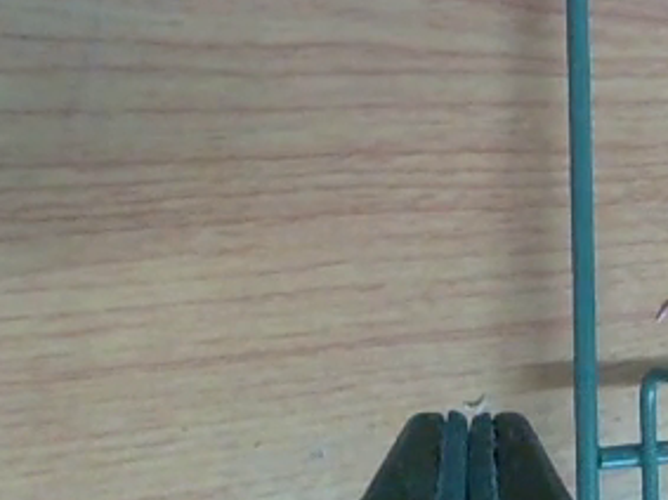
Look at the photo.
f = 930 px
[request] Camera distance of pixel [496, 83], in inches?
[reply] 5.9 inches, roughly.
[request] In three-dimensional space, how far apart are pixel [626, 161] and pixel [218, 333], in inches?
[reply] It's about 2.9 inches.
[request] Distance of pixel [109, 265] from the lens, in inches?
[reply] Depth: 5.6 inches.
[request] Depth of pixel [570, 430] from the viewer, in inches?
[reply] The camera is 6.2 inches from pixel [570, 430].
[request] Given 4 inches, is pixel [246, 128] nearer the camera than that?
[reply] no
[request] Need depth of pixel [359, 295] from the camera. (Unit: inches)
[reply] I'd say 5.9 inches.
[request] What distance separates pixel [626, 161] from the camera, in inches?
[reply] Pixel [626, 161] sits about 6.1 inches away.
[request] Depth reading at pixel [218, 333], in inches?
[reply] Its depth is about 5.8 inches.
